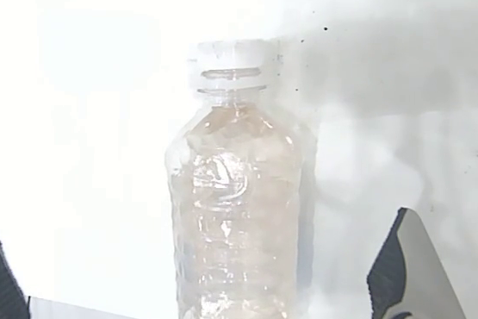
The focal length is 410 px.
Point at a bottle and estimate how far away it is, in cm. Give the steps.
Pixel: (234, 164)
Edge pixels: (173, 218), (298, 218)
Span in pixels = 298 - 173 = 125 px
Actual span ≈ 6.3 cm
Distance from the camera = focal length · actual span / span in pixels = 410 · 6.3 / 125 = 20.7 cm
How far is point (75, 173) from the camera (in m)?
0.27
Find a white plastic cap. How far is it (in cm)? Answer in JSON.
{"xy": [223, 75], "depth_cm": 17.9}
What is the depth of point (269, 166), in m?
0.19
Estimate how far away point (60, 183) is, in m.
0.27
